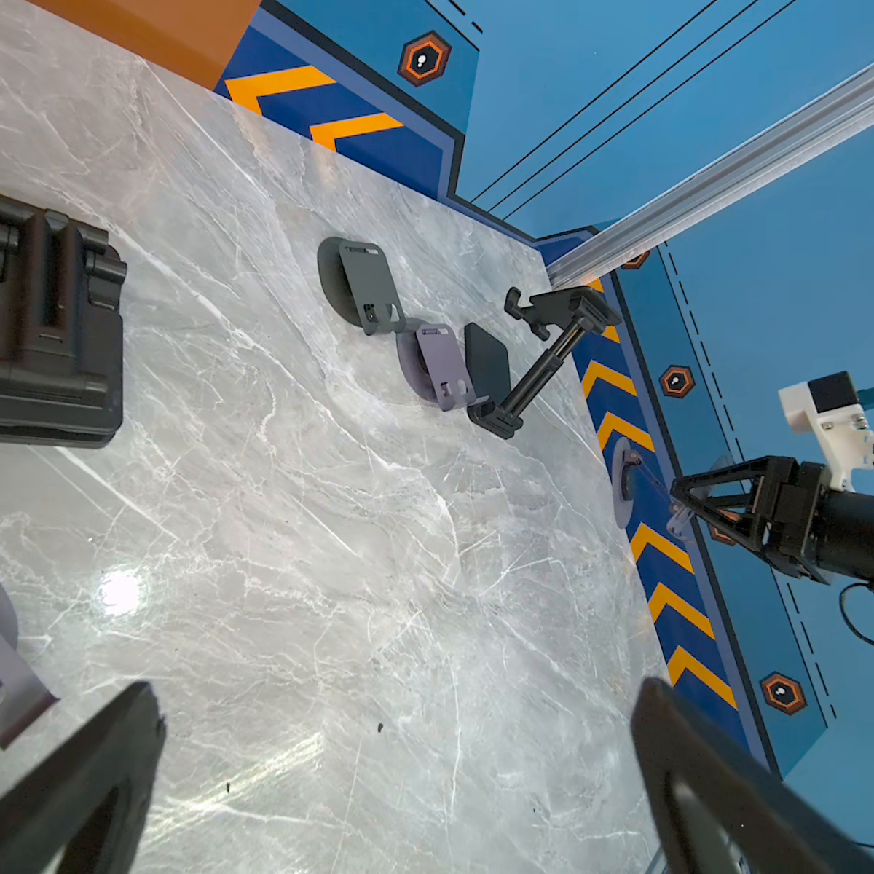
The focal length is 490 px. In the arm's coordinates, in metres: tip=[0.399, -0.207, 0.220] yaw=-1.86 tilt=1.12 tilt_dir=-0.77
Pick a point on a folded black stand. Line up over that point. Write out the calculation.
Folded black stand: pixel (35, 325)
Going straight down, the gripper lands at: (99, 699)
Error right in the image ≈ -0.070 m
Error up in the image ≈ 0.143 m
Image right, in the arm's axes = (cos(yaw), sin(yaw)) = (cos(-1.86), sin(-1.86)) = (-0.285, -0.958)
Image up, in the arm's axes = (-sin(yaw), cos(yaw)) = (0.958, -0.285)
Move = error right × image right + error up × image up = -0.070 × (-0.285, -0.958) + 0.143 × (0.958, -0.285) = (0.157, 0.026) m
Goal = tip + move = (0.399, -0.207) + (0.157, 0.026) = (0.556, -0.181) m
Length of the move = √(0.157² + 0.026²) = 0.159 m
Lined up before moving (within 0.02 m)? 0.159 ≥ 0.02, so no
